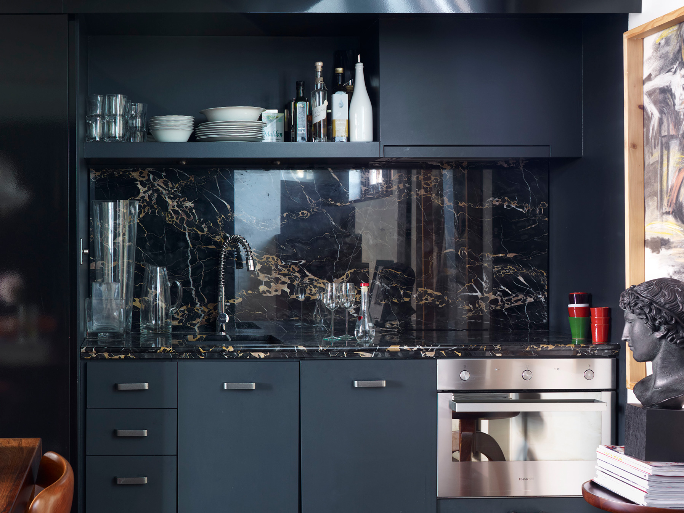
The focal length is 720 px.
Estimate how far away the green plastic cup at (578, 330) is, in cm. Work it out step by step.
Edges: (580, 316), (580, 344)
Physical span ≈ 11.2 cm
Apparent span = 344 - 316 = 28 px
Distance = focal length · physical span / apparent span = 720 · 11.2 / 28 = 288.0 cm
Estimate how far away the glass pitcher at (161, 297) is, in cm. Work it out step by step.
Edges: (156, 265), (144, 340)
Physical span ≈ 32.5 cm
Apparent span = √((156 - 144)² + (340 - 265)²) = 76 px
Distance = focal length · physical span / apparent span = 720 · 32.5 / 76 = 307.9 cm
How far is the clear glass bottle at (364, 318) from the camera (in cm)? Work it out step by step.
Edges: (364, 283), (364, 344)
Physical span ≈ 25.0 cm
Apparent span = 344 - 283 = 61 px
Distance = focal length · physical span / apparent span = 720 · 25.0 / 61 = 295.1 cm
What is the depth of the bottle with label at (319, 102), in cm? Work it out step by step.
Edges: (319, 62), (320, 141)
Physical span ≈ 33.9 cm
Apparent span = √((320 - 319)² + (141 - 62)²) = 79 px
Distance = focal length · physical span / apparent span = 720 · 33.9 / 79 = 309.0 cm
